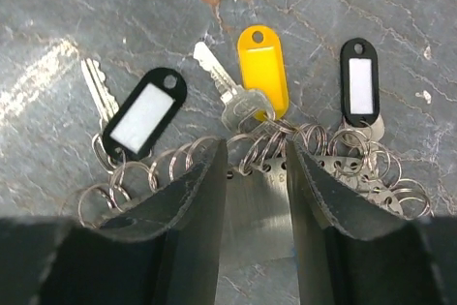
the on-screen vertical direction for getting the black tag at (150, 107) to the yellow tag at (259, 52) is up
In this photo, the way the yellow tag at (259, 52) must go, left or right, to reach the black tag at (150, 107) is left.
